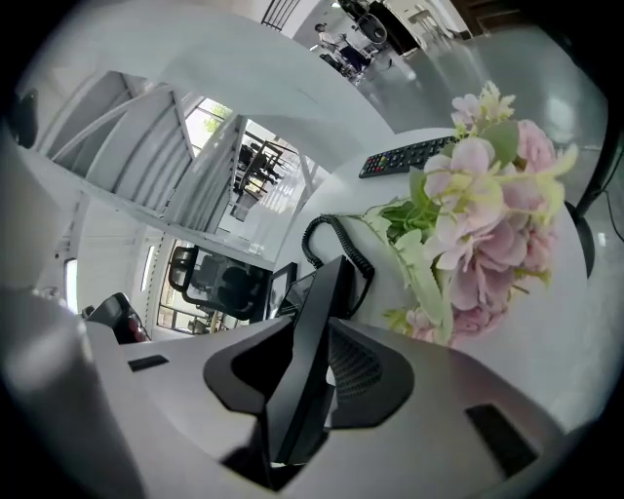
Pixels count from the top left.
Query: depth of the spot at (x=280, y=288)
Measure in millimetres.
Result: Around 310 millimeters
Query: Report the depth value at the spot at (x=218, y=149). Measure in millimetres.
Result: Around 523 millimeters
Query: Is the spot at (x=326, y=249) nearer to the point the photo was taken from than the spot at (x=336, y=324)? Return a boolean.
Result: False
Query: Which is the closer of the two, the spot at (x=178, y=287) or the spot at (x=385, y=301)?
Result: The spot at (x=385, y=301)
